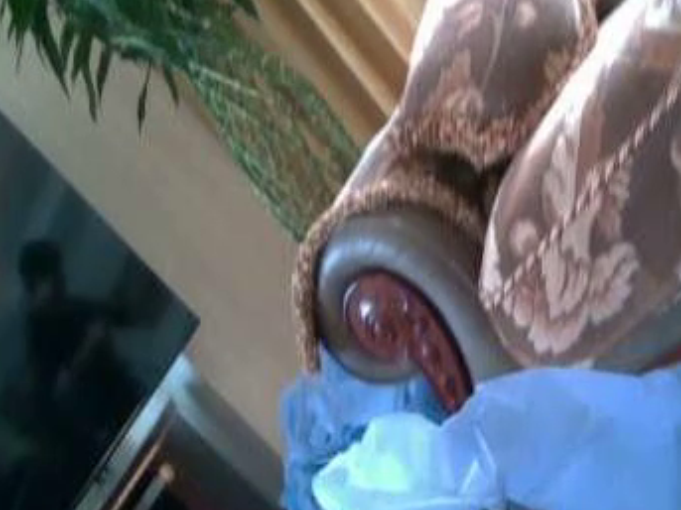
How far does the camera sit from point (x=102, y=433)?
220 centimeters
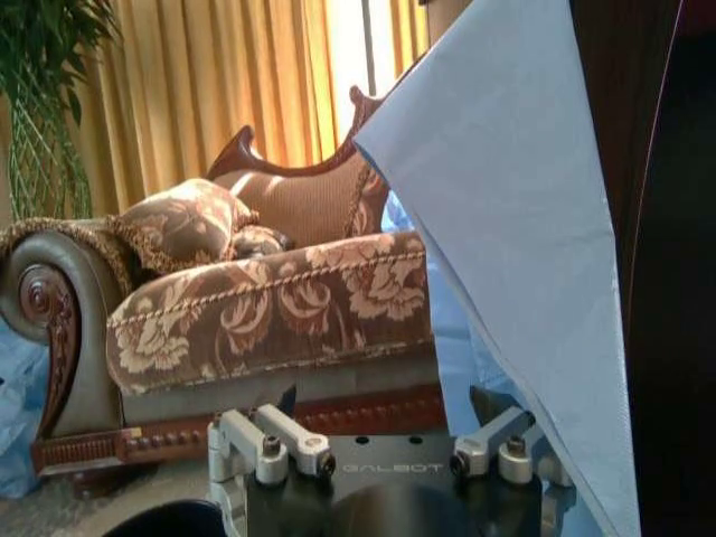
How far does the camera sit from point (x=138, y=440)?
102 centimeters
